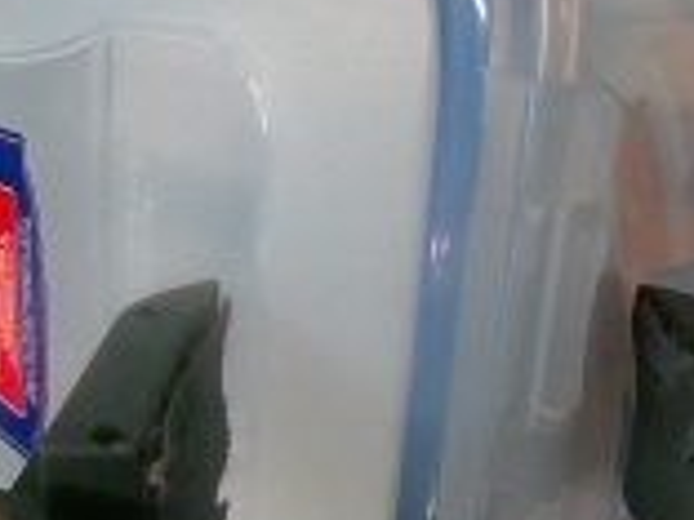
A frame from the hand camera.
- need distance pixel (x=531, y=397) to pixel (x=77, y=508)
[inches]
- Close to 1.6 inches.
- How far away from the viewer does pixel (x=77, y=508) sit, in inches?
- Roughly 2.8 inches.
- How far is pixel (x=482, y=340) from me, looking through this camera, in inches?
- The camera is 3.4 inches from pixel (x=482, y=340).
